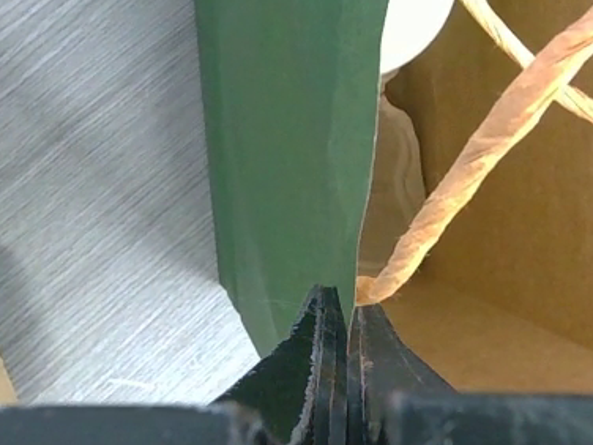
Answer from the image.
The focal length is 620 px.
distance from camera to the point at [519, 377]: 0.227 m
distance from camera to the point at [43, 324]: 0.346 m
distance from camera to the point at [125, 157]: 0.345 m
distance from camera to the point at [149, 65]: 0.342 m
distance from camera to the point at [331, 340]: 0.106 m
